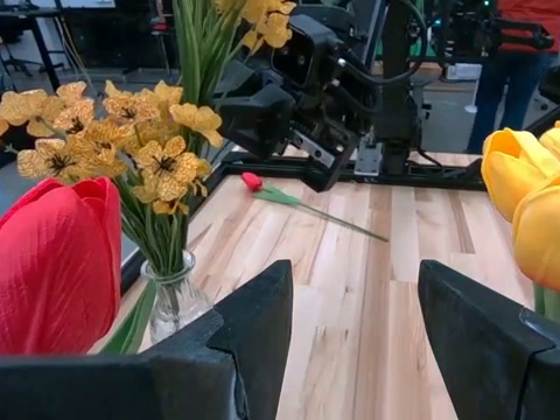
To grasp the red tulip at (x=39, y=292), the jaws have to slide left.
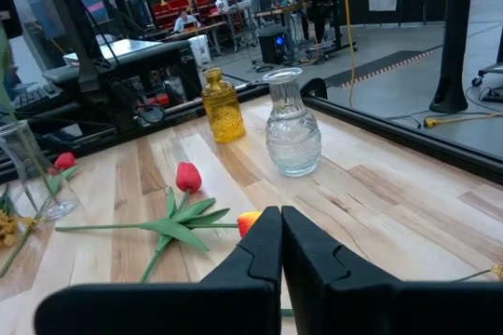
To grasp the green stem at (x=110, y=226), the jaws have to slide left.
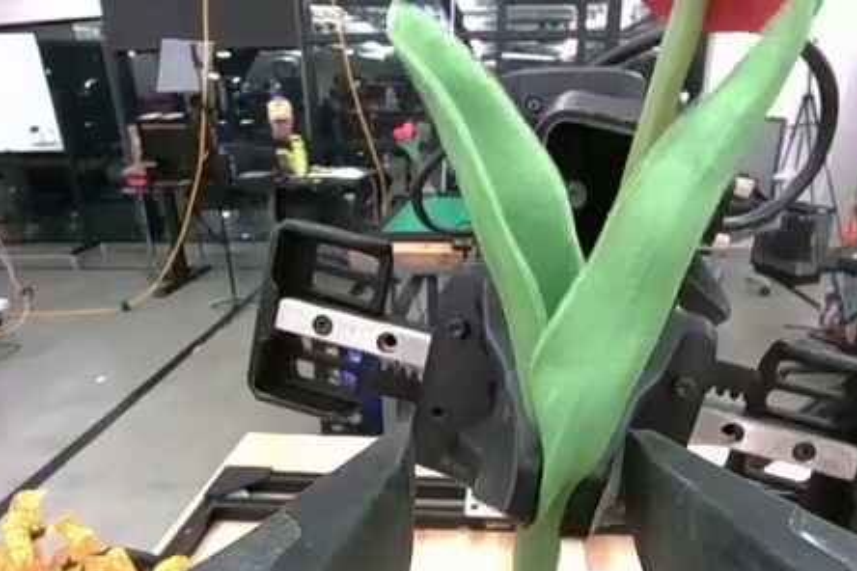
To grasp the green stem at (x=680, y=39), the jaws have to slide right.
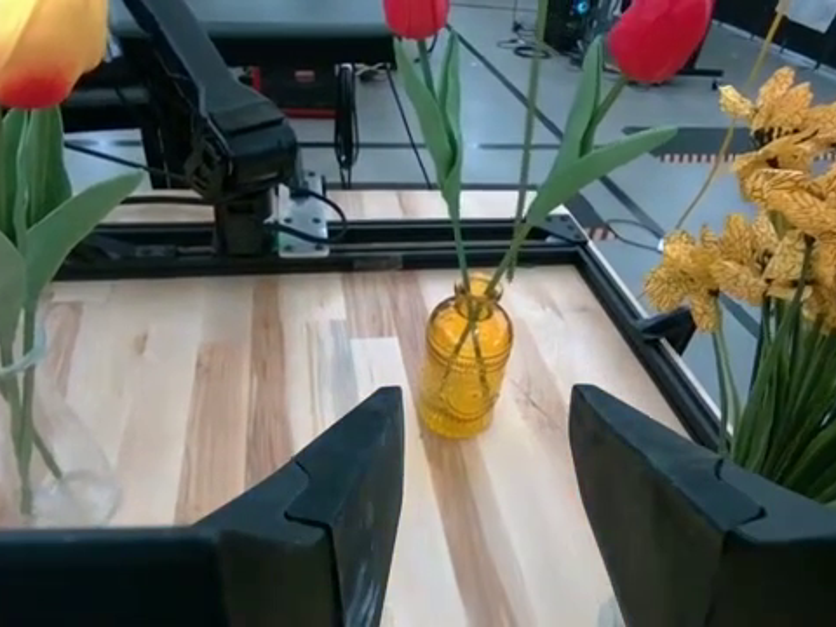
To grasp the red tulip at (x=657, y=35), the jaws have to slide right.
